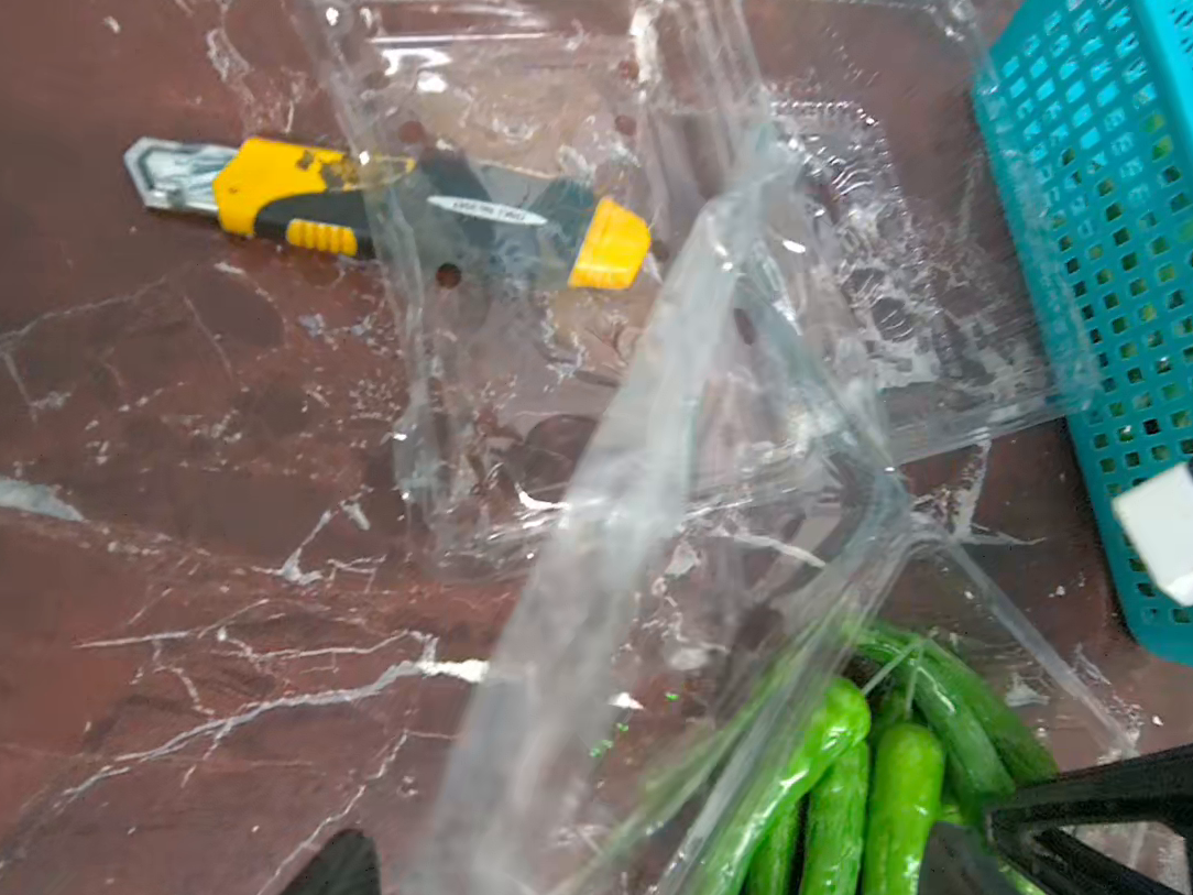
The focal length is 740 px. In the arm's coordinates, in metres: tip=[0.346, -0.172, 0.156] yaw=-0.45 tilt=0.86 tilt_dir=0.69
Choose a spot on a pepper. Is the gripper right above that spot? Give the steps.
Pepper: at (840, 727)
Going straight down, the gripper lands at: (435, 757)
Gap right in the image ≈ 0.120 m
Gap up in the image ≈ 0.007 m
Image right, in the arm's axes = (cos(yaw), sin(yaw)) = (cos(-0.45), sin(-0.45)) = (0.900, -0.435)
Image up, in the arm's axes = (-sin(yaw), cos(yaw)) = (0.435, 0.900)
Move = gap right * image right + gap up * image up = 0.120 * (0.900, -0.435) + 0.007 * (0.435, 0.900) = (0.111, -0.046) m
Target = tip + move = (0.346, -0.172) + (0.111, -0.046) = (0.457, -0.218) m
Distance to move = sqrt(0.111^2 + (-0.046)^2) = 0.120 m
Lined up (within 0.02 m)? 0.120 >= 0.02, so no
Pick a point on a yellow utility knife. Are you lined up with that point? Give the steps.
Yellow utility knife: at (503, 222)
Going straight down, the gripper lands at: (435, 757)
Gap right in the image ≈ 0.006 m
Gap up in the image ≈ 0.154 m
Image right, in the arm's axes = (cos(yaw), sin(yaw)) = (cos(-0.45), sin(-0.45)) = (0.900, -0.435)
Image up, in the arm's axes = (-sin(yaw), cos(yaw)) = (0.435, 0.900)
Move = gap right * image right + gap up * image up = 0.006 * (0.900, -0.435) + 0.154 * (0.435, 0.900) = (0.072, 0.136) m
Target = tip + move = (0.346, -0.172) + (0.072, 0.136) = (0.418, -0.036) m
Distance to move = sqrt(0.072^2 + 0.136^2) = 0.154 m
Lined up (within 0.02 m)? 0.154 >= 0.02, so no
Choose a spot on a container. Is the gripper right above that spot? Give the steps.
Container: at (855, 62)
Going straight down, the gripper lands at: (435, 757)
Gap right in the image ≈ 0.175 m
Gap up in the image ≈ 0.288 m
Image right, in the arm's axes = (cos(yaw), sin(yaw)) = (cos(-0.45), sin(-0.45)) = (0.900, -0.435)
Image up, in the arm's axes = (-sin(yaw), cos(yaw)) = (0.435, 0.900)
Move = gap right * image right + gap up * image up = 0.175 * (0.900, -0.435) + 0.288 * (0.435, 0.900) = (0.283, 0.183) m
Target = tip + move = (0.346, -0.172) + (0.283, 0.183) = (0.629, 0.011) m
Distance to move = sqrt(0.283^2 + 0.183^2) = 0.337 m
Lined up (within 0.02 m)? 0.337 >= 0.02, so no
